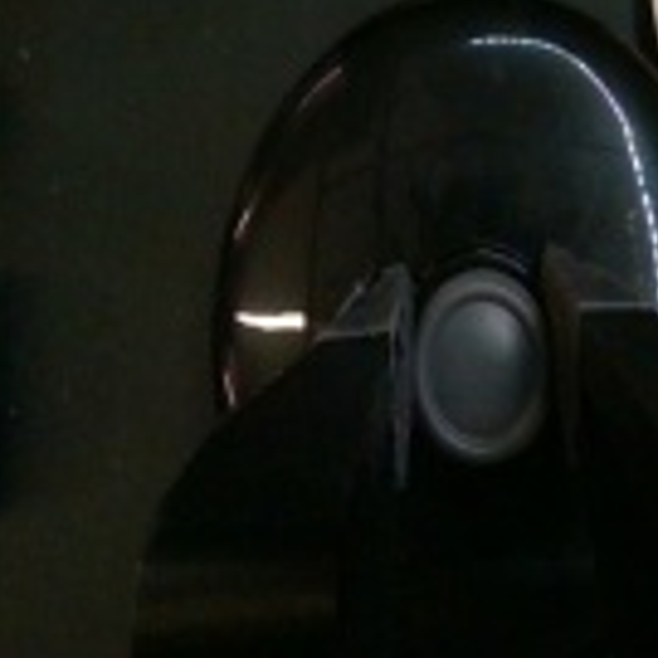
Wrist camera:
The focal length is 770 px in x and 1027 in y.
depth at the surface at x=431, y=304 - 132 millimeters
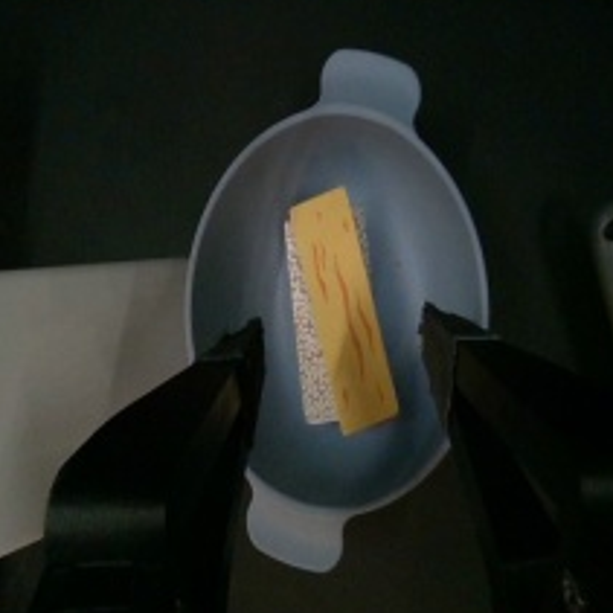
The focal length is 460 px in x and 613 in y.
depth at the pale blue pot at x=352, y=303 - 201 millimeters
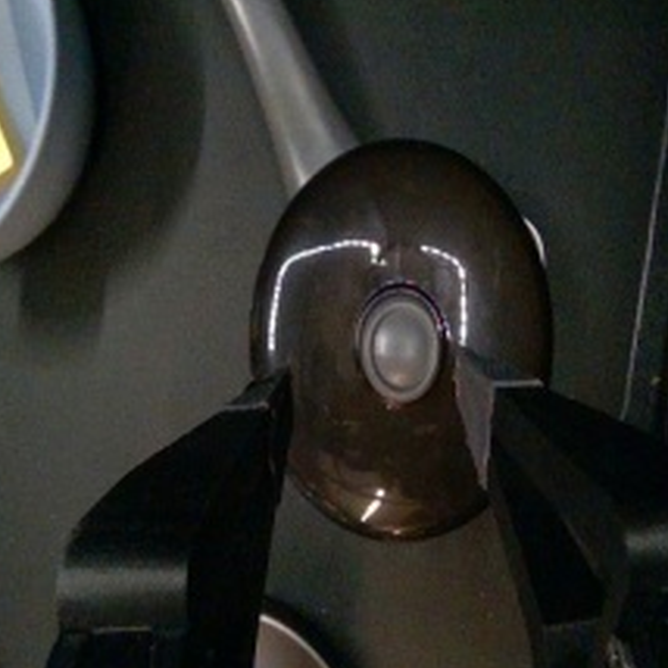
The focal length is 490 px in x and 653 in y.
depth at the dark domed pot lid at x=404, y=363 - 170 millimeters
